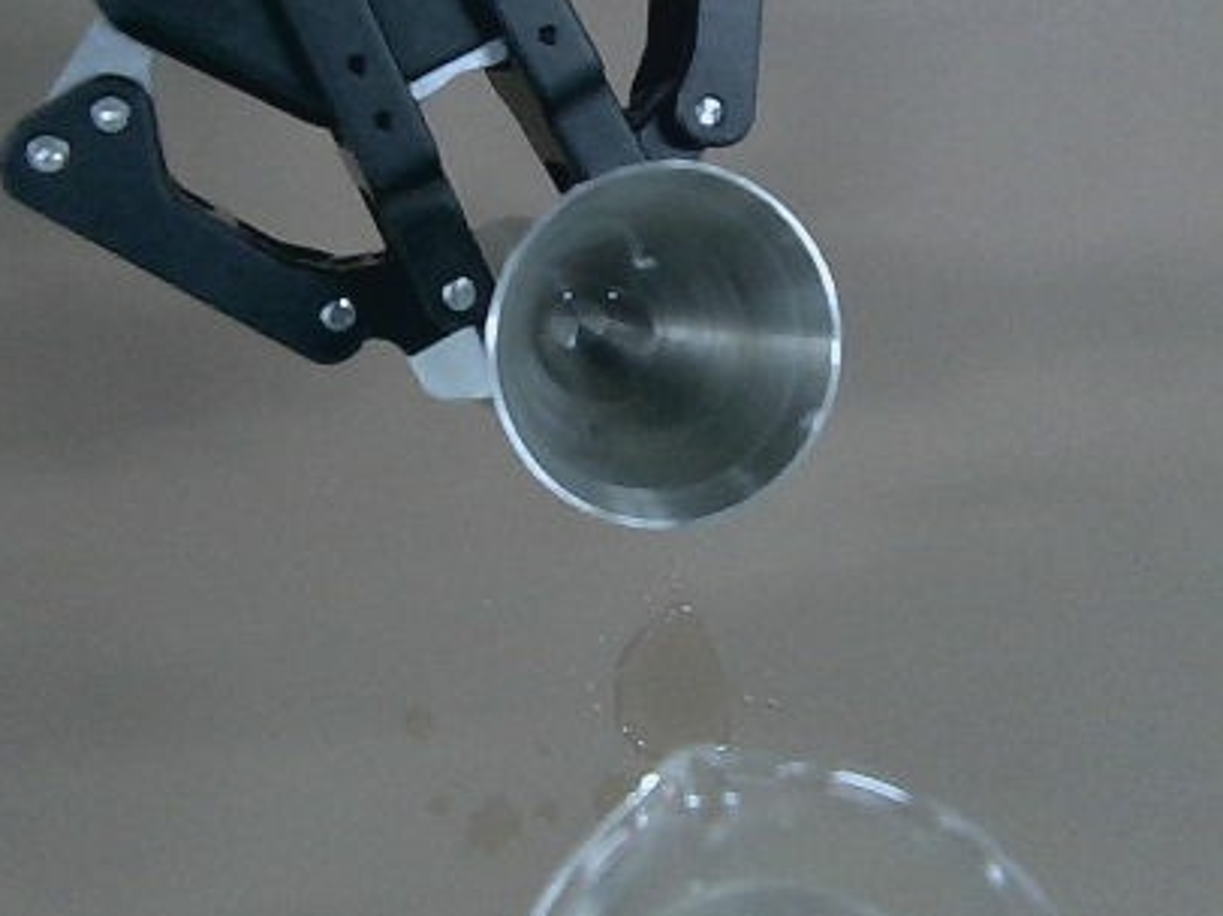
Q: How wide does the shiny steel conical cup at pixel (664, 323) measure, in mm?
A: 47 millimetres
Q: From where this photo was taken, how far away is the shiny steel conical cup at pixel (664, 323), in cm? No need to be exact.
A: 21 centimetres
